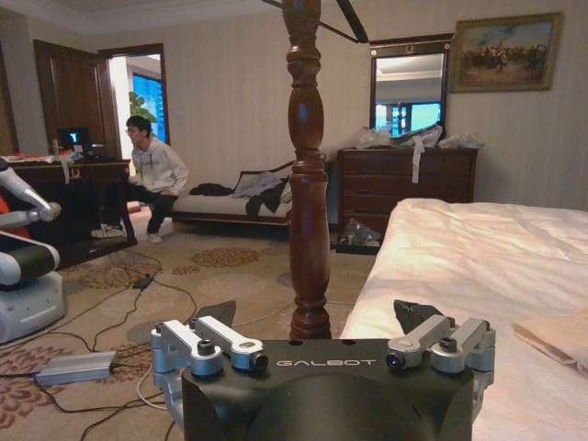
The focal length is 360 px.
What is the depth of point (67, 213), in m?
3.071
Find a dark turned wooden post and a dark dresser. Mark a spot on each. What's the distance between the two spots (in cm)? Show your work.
Dark turned wooden post: at (309, 229), depth ≈ 82.6 cm
Dark dresser: at (374, 175), depth ≈ 327.4 cm
Gap across the image ≈ 83.5 cm
Depth gap = 327.4 - 82.6 = 244.8 cm
Distance = √(gap across the image² + depth gap²) = √(83.5² + 244.8²) = 258.6 cm
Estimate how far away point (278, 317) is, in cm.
198.6
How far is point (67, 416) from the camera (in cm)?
124.3
